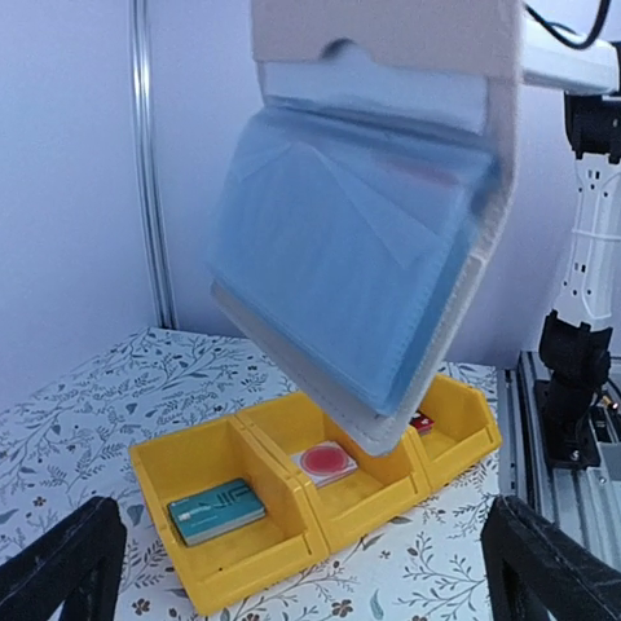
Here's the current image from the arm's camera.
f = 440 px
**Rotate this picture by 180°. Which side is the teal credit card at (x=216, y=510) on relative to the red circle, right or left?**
right

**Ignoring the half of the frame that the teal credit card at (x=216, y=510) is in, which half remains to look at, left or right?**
right

